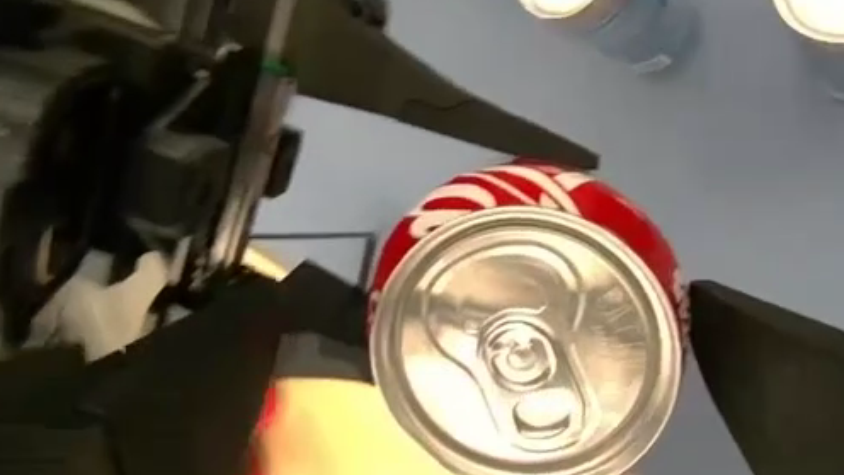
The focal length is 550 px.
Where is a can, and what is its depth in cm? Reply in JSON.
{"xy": [530, 315], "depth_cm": 9.7}
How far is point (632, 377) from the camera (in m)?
0.093
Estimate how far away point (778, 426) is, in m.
0.081
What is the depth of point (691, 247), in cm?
38.2
